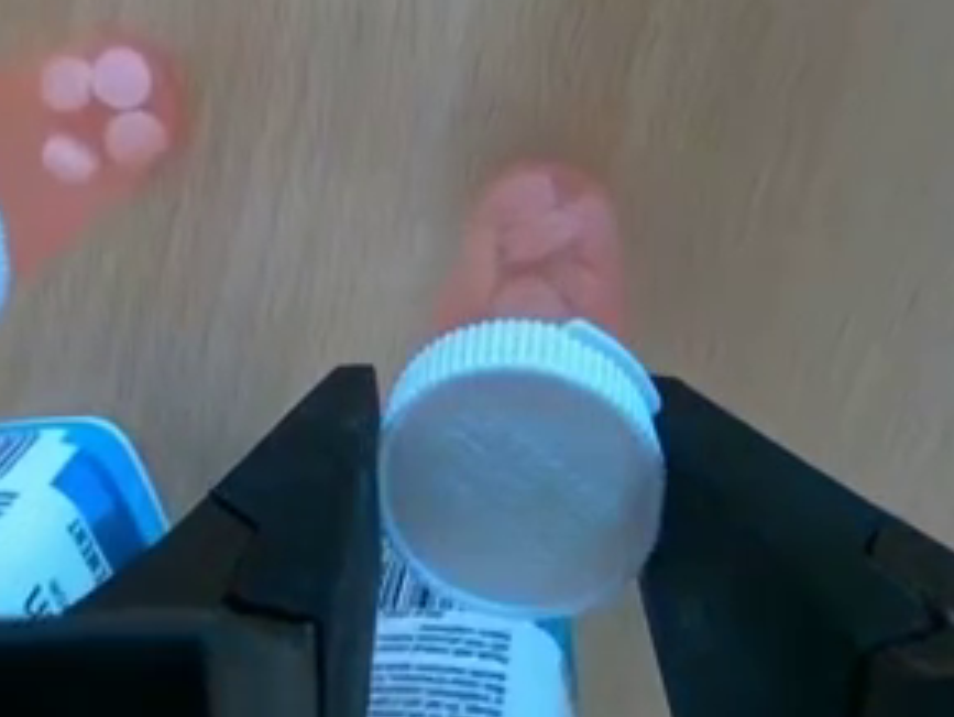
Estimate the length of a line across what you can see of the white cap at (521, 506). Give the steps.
True size ≈ 2.7 cm
Opposite edges: (521, 322), (521, 616)
Apparent size = 616 - 322 = 294 px
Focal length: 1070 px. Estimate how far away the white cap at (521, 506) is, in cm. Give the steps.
Depth = focal length · true size / apparent size = 1070 · 2.7 / 294 = 9.8 cm
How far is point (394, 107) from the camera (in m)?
0.154
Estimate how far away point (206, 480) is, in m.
0.182
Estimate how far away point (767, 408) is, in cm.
16.3
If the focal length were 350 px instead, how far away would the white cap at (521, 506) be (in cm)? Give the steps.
Depth = focal length · true size / apparent size = 350 · 2.7 / 294 = 3.2 cm
